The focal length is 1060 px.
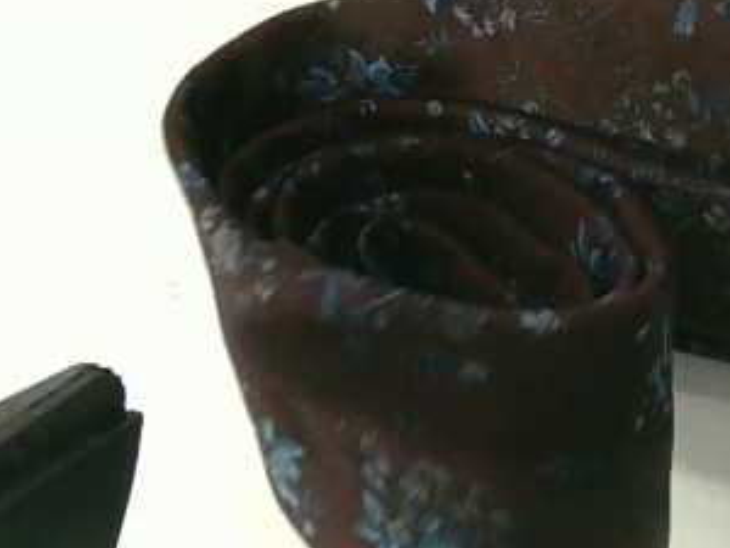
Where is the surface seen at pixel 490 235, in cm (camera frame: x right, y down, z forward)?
(2.3, -0.7, 18.6)

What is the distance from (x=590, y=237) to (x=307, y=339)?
0.175ft

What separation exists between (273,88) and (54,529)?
0.100 meters

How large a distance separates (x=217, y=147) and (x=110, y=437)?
0.065m

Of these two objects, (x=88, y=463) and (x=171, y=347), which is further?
(x=171, y=347)

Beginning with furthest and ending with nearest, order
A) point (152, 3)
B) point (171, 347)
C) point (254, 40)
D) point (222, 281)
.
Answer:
point (171, 347) > point (152, 3) > point (254, 40) > point (222, 281)

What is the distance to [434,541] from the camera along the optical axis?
0.158 m

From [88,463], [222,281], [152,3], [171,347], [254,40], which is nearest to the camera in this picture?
[88,463]

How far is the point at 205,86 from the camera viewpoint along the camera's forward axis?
0.626 feet

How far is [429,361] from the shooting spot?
0.140 meters

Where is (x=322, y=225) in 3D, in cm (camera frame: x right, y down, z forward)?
(-0.7, -0.9, 18.9)

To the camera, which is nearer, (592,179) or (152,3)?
(592,179)

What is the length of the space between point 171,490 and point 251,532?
0.125 feet

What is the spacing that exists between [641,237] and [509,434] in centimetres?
4.0

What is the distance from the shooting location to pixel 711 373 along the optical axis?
19.5 cm

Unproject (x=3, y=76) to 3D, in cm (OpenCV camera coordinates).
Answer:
(-10.6, -5.8, 32.3)

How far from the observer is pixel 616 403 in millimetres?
143

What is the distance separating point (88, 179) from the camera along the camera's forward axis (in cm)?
31.5

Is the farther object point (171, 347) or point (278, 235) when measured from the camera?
point (171, 347)

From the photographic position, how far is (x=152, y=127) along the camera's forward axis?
0.284 m

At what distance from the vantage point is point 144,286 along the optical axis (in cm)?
31.9

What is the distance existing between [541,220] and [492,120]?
0.88 inches

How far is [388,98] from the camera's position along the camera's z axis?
0.202m
